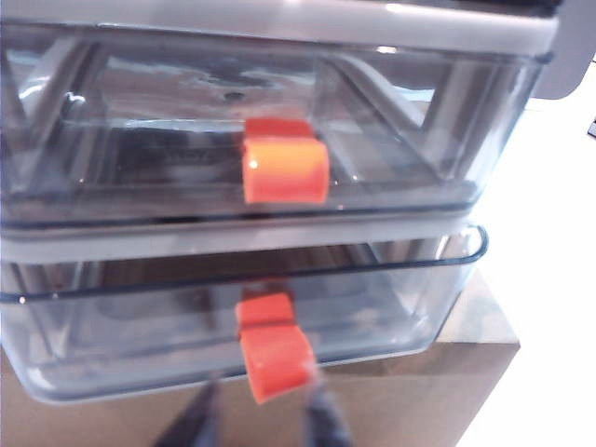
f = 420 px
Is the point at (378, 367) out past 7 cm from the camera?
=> yes
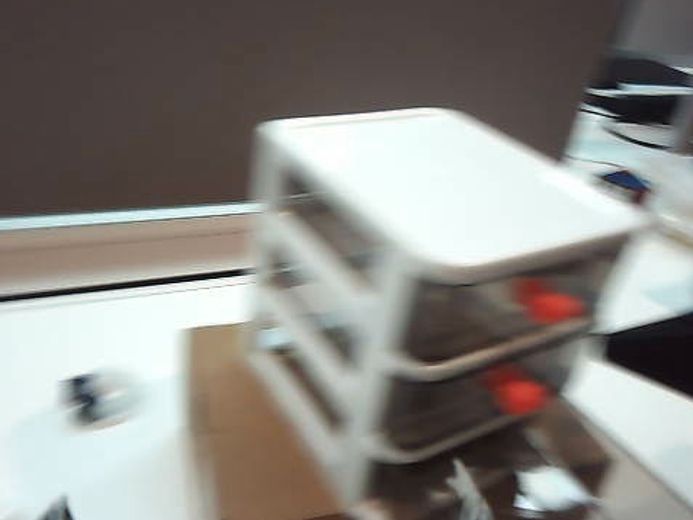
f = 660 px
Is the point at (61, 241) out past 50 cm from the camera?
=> yes
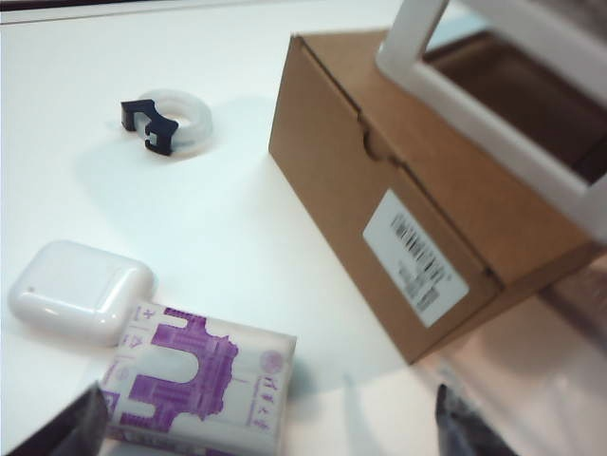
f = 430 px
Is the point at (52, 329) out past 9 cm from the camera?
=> yes
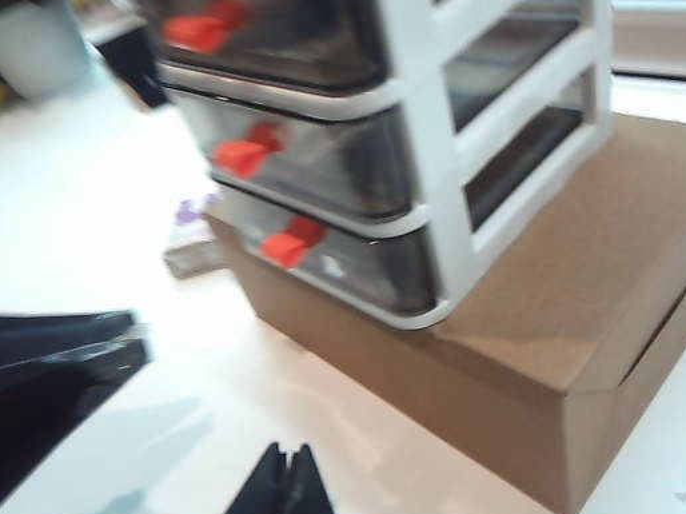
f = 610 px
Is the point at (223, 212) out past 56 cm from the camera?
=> no
